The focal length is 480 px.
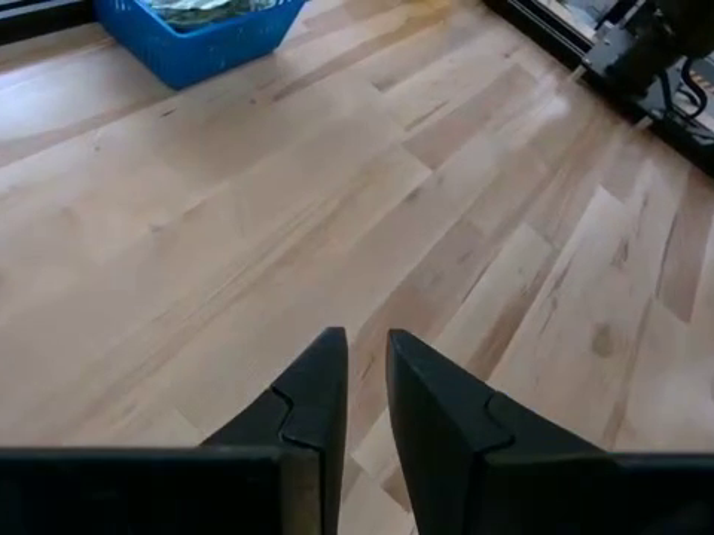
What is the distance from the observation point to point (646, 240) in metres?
0.515

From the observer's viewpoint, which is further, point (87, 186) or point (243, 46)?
point (243, 46)

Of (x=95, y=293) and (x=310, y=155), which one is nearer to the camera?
(x=95, y=293)

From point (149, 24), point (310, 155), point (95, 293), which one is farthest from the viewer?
point (310, 155)

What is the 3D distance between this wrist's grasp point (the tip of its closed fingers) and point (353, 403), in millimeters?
186

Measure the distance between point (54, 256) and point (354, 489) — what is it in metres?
0.211

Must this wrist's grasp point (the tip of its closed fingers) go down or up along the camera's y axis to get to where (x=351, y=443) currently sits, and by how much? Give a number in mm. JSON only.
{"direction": "down", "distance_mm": 80}

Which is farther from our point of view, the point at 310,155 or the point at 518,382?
the point at 310,155

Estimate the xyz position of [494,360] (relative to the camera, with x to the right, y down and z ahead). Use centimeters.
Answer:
(9.6, 6.6, 34.7)

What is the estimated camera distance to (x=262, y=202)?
0.339 m

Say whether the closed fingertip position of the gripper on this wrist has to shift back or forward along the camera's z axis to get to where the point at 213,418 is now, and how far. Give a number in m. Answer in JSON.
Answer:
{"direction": "forward", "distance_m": 0.138}

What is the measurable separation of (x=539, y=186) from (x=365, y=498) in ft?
1.169

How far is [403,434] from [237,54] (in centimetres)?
38.3

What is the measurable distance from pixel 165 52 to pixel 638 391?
17.18 inches

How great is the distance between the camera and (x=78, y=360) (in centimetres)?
23.5

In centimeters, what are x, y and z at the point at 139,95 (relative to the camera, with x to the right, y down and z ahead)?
(-16.2, -12.8, 34.7)

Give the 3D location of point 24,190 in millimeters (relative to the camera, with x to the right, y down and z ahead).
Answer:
(-198, -46, 272)

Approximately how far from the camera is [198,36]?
0.326 m

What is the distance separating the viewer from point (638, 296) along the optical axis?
0.457 meters

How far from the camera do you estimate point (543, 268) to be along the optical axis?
1.392ft

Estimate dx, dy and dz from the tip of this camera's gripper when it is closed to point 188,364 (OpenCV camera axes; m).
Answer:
(-0.095, 0.034, 0.148)

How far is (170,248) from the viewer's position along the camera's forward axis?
29.1 centimetres

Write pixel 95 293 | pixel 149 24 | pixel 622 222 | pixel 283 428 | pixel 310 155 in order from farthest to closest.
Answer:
pixel 622 222
pixel 310 155
pixel 149 24
pixel 95 293
pixel 283 428

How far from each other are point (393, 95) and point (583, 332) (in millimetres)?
277

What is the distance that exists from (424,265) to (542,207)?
172mm

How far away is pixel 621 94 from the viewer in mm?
657

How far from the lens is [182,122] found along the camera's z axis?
13.80 inches
